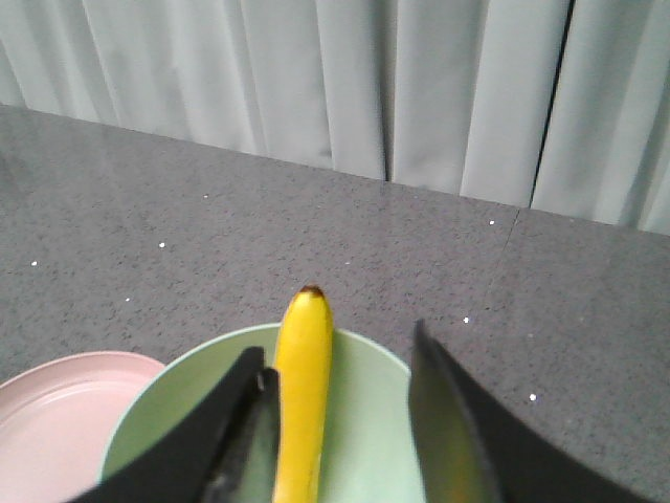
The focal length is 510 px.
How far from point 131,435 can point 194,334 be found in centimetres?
19.3

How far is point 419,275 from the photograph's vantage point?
0.571 metres

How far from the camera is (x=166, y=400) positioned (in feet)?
1.127

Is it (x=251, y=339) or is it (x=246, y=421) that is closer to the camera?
(x=246, y=421)

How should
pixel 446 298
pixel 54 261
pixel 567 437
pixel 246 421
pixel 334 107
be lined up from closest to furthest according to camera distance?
pixel 246 421
pixel 567 437
pixel 446 298
pixel 54 261
pixel 334 107

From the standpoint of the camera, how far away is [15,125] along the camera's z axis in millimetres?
970

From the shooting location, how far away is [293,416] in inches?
12.99

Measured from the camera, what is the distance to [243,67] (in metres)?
0.744

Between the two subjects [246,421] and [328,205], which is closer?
[246,421]

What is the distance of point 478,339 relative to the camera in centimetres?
49.0

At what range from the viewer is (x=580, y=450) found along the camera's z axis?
15.49 inches

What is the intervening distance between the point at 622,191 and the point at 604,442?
0.333 metres

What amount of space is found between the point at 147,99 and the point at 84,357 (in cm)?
54.6

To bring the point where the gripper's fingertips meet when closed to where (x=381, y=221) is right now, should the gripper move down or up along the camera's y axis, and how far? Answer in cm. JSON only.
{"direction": "up", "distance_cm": 5.5}

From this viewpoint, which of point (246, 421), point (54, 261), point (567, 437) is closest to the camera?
point (246, 421)

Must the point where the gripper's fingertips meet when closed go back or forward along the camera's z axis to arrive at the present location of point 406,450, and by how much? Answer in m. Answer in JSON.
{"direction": "forward", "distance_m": 0.225}

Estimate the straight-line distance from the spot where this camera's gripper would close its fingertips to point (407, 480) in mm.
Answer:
253

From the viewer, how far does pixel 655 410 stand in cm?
42.0

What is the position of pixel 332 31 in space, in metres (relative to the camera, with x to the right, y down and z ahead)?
(0.001, -0.257, 0.643)

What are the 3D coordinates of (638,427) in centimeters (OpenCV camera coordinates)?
(24.0, 14.7, 40.8)

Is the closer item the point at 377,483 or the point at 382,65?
the point at 377,483

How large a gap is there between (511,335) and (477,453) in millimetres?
451

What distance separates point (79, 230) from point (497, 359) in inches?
20.88

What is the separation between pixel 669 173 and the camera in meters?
0.573

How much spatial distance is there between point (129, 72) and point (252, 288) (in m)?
0.501

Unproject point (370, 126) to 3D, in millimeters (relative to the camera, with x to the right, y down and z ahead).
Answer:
(52, -154, 702)

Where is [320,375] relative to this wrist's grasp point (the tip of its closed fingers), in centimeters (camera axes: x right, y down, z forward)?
(-1.0, 5.7, 21.9)
